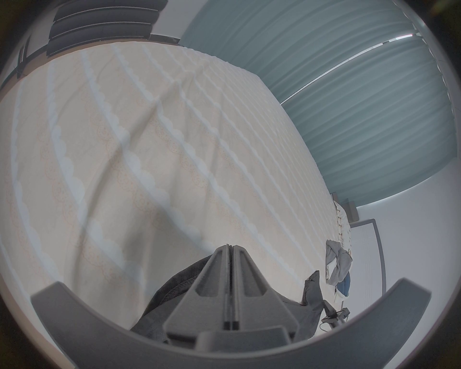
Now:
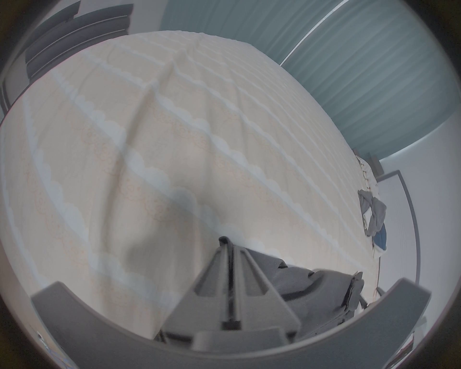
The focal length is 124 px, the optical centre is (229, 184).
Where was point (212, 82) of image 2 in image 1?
[192, 133]
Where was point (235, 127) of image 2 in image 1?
[198, 196]
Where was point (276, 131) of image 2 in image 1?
[245, 196]
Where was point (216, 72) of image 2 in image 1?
[203, 117]
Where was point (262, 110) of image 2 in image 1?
[238, 170]
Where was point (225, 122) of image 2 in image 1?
[189, 190]
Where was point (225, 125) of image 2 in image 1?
[188, 194]
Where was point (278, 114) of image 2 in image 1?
[255, 172]
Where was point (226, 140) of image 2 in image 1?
[183, 214]
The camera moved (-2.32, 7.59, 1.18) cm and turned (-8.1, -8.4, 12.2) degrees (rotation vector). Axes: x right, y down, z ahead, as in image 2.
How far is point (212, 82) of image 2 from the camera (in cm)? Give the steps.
Same point in image 1: (192, 133)
Lens distortion: too large to triangulate
Estimated depth ≈ 17.6 cm
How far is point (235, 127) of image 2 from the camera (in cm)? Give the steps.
Same point in image 1: (198, 196)
Lens distortion: small
Without the rotation = (198, 196) rotated by (8.1, 8.4, -12.2) degrees = (218, 183)
Shift in y = 183 - 127 = 56 px
Pixels from centre = 183 - 184 = -1 px
Depth = (focal length · move down - pixels from centre · move ahead) / shift = (124 · 7.59 - (-1) · 1.18) / 56 = (941.16 - (-1.18)) / 56 = 942.34 / 56 = 16.8 cm
